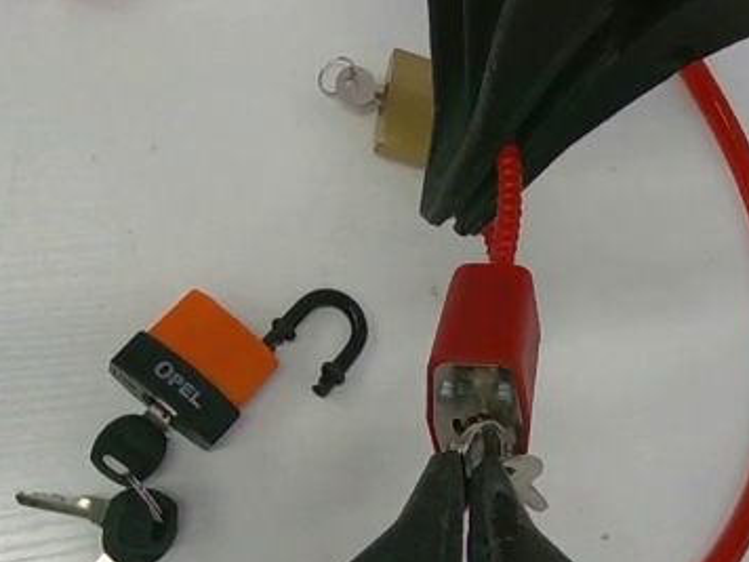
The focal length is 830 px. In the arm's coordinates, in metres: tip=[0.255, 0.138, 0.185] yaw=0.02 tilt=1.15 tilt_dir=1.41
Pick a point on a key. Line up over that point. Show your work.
Key: at (139, 527)
Spot straight below the gripper: (303, 534)
Offset right in the image ≈ -0.058 m
Offset up in the image ≈ 0.000 m
Image right, in the arm's axes = (cos(yaw), sin(yaw)) = (cos(0.02), sin(0.02)) = (1.000, 0.020)
Image up, in the arm's axes = (-sin(yaw), cos(yaw)) = (-0.020, 1.000)
Move = offset right · image right + offset up · image up = -0.058 · (1.000, 0.020) + 0.000 · (-0.020, 1.000) = (-0.058, -0.001) m
Goal = tip + move = (0.255, 0.138) + (-0.058, -0.001) = (0.197, 0.137) m
Distance to move = √((-0.058)² + (-0.001)²) = 0.058 m
Lined up to begin with (within 0.02 m)? 0.058 ≥ 0.02, so no
